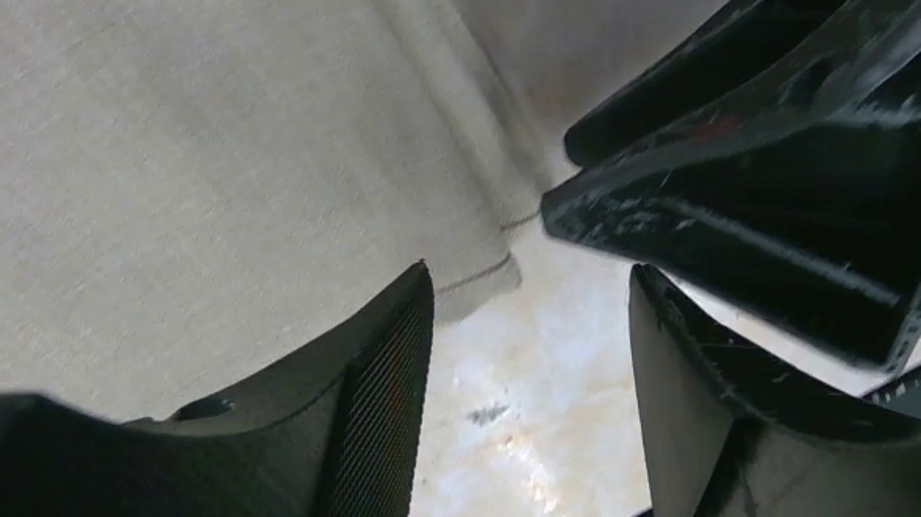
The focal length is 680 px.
Prompt: In 3D, how far are the fingertips from the cloth at 191,121?
[A] 8.5 centimetres [B] 14.3 centimetres [C] 24.0 centimetres [D] 40.2 centimetres
Response: [A]

